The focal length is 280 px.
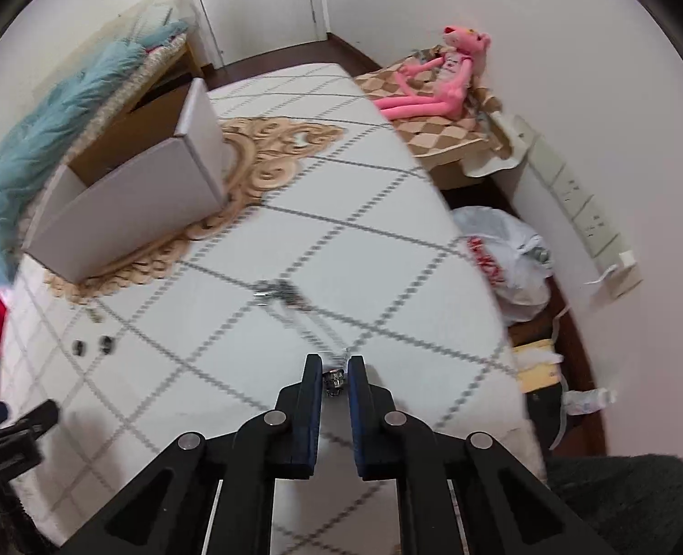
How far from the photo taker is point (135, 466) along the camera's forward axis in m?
0.105

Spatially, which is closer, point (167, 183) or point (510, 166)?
point (167, 183)

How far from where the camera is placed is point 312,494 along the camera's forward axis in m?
0.101

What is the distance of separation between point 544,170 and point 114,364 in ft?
2.426

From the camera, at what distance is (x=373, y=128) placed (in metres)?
0.219

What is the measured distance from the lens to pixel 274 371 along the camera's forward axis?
0.132 metres

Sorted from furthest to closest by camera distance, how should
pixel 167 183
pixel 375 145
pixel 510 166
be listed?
pixel 510 166, pixel 375 145, pixel 167 183

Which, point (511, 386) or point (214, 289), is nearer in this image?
point (511, 386)

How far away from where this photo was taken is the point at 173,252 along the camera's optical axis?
0.574ft

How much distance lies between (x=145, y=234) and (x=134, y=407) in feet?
0.409

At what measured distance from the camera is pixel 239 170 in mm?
208

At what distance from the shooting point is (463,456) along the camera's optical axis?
0.193ft

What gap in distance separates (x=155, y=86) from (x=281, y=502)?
2.772 meters

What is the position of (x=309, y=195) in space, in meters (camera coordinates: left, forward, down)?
(0.022, 0.185, -0.056)

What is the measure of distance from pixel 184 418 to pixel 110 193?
148mm

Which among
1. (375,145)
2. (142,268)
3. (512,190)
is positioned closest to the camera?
(142,268)

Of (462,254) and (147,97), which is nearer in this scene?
(462,254)

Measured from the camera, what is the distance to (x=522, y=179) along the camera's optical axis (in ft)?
1.798

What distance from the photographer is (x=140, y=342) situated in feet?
0.474

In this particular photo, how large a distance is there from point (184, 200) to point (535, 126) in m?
0.654

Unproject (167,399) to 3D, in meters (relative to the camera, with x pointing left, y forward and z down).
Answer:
(0.099, 0.126, 0.069)

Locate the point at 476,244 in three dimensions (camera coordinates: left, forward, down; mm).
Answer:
(-253, 480, -65)

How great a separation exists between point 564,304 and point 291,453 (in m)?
0.682
